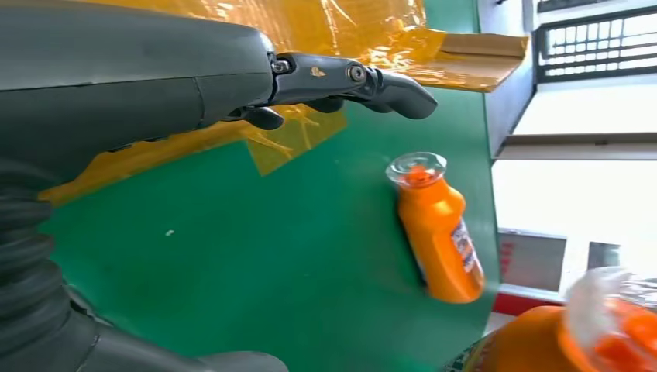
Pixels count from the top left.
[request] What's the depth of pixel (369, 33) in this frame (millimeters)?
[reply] 237 mm.
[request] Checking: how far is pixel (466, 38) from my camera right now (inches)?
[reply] 10.8 in or so.
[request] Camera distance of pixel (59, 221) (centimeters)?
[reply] Close to 10.9 cm.
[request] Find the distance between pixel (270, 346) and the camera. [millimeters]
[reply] It's roughly 188 mm from the lens.
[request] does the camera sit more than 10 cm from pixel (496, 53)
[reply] yep
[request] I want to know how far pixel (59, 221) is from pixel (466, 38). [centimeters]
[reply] My estimate is 29.3 cm.
